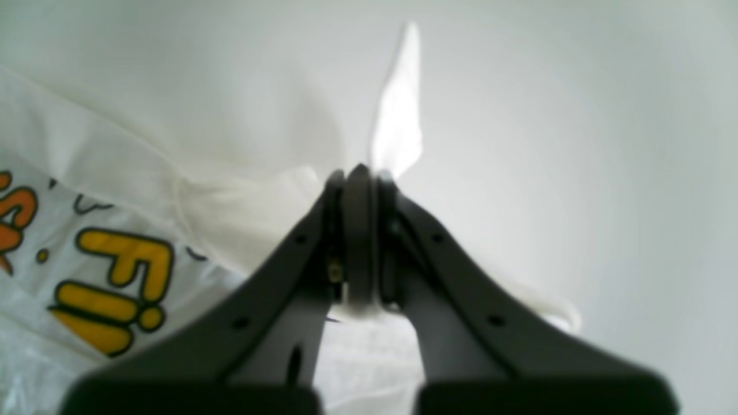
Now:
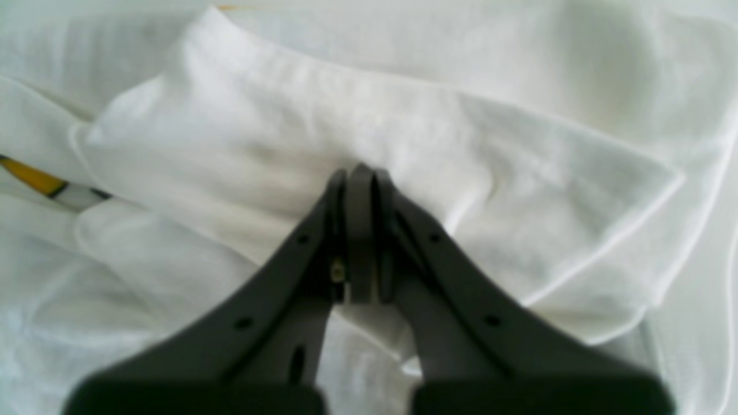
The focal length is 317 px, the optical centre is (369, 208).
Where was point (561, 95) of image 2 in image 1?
[500, 245]
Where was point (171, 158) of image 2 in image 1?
hidden
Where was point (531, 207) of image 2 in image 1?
hidden
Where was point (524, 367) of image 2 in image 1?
on the gripper
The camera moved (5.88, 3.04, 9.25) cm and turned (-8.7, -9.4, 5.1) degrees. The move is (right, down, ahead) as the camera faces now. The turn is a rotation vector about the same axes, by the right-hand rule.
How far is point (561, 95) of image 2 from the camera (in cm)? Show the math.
In image 1: (500, 245)
Lens distortion: small
Corrected for the turn = (500, 245) rotated by (8.7, 9.4, -5.1) degrees = (566, 183)
Disparity in y = 183 - 95 = 88 px
Pixels from centre = 183 - 208 = -25 px
Depth = (focal length × move down - pixels from centre × move ahead) / disparity = (317 × 3.04 - (-25) × 9.25) / 88 = (963.68 - (-231.25)) / 88 = 1194.93 / 88 = 13.6 cm
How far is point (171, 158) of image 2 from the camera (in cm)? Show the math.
In image 1: hidden, so can't triangulate
Depth by eye ≈ 12.7 cm
